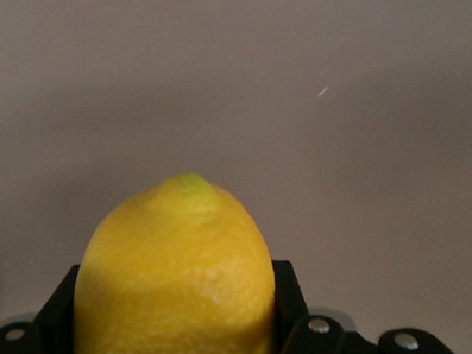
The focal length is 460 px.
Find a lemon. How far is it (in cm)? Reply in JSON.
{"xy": [175, 299], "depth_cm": 11.4}
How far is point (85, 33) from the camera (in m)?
0.315
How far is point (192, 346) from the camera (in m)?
0.112
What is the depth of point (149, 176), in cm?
33.7
